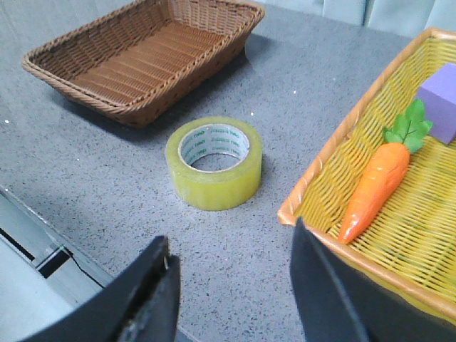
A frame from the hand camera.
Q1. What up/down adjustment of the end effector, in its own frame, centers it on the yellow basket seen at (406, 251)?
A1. 129 millimetres down

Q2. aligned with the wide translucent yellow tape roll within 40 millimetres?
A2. no

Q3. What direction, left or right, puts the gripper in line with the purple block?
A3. right

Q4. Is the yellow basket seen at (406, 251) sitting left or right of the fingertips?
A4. right

